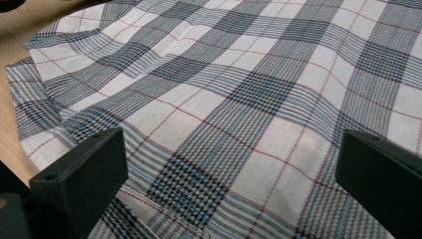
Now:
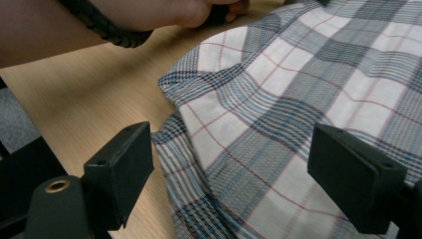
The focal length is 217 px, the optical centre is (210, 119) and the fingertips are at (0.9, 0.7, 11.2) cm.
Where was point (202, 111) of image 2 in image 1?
[52, 53]
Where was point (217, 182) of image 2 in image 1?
[54, 89]
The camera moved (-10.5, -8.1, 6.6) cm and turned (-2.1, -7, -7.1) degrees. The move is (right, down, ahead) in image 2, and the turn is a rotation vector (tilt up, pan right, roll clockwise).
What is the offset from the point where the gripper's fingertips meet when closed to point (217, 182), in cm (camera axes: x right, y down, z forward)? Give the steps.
Same point in image 1: (54, 89)
Lens distortion: small
Without the rotation = (54, 89) rotated by (2.1, 7, 7.1) degrees = (95, 67)
Shift in x = 95 - 217 = -122 px
Pixels from centre = 95 - 210 = -115 px
Depth = (focal length · move right - pixels from centre · move ahead) / shift = (217 · (-10.5) - (-115) · 6.6) / (-122) = (-2278.5 - (-759)) / (-122) = -1519.5 / (-122) = 12.5 cm
Right of the camera = (x - centre x) · depth / focal length = (217 - 210) · 12.5 / 217 = 0.4 cm
Down from the camera = (y - centre y) · depth / focal length = (182 - 119) · 12.5 / 217 = 3.6 cm
Offset = (right, down, depth) - fingertips = (0.4, 3.6, 12.5) - (0.9, 0.7, 11.2) = (-0.5, 2.9, 1.3) cm
If I closed now, would that point be between the fingertips? no
